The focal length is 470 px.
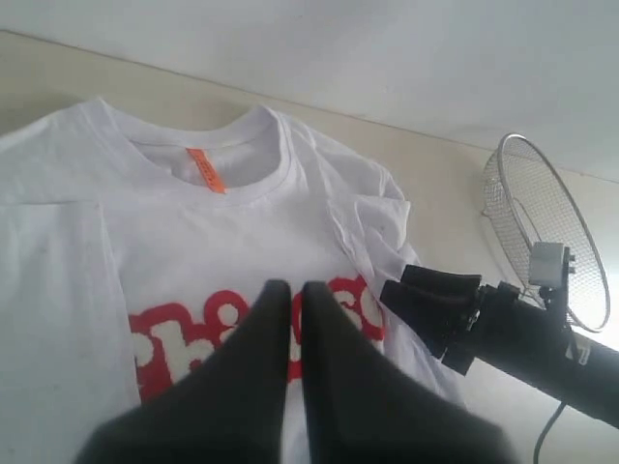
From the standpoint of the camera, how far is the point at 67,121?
33.9cm

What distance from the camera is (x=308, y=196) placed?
1.545 feet

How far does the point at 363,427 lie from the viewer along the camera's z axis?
0.063 meters

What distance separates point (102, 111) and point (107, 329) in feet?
0.517

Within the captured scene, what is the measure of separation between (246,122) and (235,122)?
1.1 cm

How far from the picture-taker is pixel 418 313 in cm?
39.8

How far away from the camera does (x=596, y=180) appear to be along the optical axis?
42.22 inches

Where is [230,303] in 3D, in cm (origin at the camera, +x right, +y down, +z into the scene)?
(-6.1, 7.4, 37.9)

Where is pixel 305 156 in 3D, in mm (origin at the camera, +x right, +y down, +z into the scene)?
(-2, -55, 482)

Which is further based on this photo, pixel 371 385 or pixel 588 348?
pixel 588 348

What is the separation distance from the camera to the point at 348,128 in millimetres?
569

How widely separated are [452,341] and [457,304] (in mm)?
30

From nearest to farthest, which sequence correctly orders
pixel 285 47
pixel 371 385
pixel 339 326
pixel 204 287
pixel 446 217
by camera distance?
pixel 371 385 < pixel 339 326 < pixel 204 287 < pixel 285 47 < pixel 446 217

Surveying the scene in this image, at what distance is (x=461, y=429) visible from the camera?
0.063m

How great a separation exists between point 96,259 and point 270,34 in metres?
0.234

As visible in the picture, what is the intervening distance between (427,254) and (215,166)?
29.2 centimetres

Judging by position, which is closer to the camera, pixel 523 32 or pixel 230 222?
pixel 230 222

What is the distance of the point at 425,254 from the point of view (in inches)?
22.48

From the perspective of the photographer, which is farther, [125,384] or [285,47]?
[285,47]

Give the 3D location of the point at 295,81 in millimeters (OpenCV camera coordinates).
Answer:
(-12, -132, 488)

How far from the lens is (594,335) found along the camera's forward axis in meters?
0.763

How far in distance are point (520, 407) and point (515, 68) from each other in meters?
0.400

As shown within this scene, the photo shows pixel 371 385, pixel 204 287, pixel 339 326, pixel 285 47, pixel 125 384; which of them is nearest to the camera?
pixel 371 385
